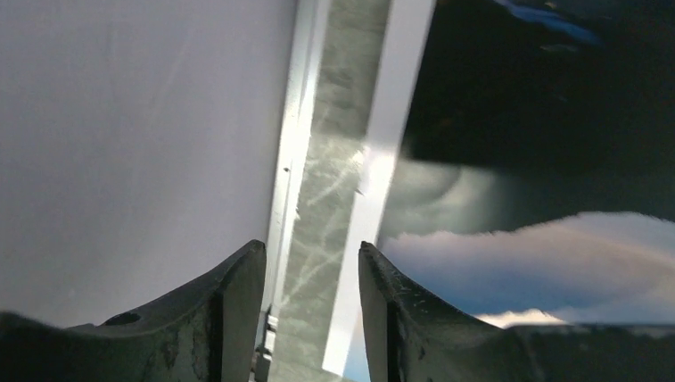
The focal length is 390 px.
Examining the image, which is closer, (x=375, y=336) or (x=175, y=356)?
(x=175, y=356)

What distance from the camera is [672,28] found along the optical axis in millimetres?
145

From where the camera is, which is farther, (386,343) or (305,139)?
(305,139)

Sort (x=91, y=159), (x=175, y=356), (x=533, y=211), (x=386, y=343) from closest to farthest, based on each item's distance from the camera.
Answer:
1. (x=175, y=356)
2. (x=386, y=343)
3. (x=91, y=159)
4. (x=533, y=211)

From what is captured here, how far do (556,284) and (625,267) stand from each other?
3.1cm

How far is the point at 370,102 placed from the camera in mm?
186

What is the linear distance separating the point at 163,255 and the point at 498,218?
0.511 ft

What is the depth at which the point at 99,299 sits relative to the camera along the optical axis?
12.1 cm

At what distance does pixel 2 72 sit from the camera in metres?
0.07

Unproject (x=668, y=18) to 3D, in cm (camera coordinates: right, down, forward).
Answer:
(12.0, -6.2, 14.4)

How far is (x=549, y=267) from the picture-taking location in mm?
198

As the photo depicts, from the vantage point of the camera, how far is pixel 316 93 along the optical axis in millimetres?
191

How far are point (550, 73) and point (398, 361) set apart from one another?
5.62 inches

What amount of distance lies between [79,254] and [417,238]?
0.517 feet

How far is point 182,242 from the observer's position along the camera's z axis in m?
0.16

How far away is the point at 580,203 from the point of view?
0.18m

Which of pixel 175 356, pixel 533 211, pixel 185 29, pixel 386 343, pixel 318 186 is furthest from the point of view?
pixel 318 186

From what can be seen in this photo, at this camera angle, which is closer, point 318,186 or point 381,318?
point 381,318

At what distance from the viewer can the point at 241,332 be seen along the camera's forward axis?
10.6 centimetres

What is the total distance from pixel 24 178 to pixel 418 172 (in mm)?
157

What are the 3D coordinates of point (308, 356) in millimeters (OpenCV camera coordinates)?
(-21, 121, 278)

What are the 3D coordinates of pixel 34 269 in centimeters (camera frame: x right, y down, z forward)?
(-7.7, 2.0, 9.4)

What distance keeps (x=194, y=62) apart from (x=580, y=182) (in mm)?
170
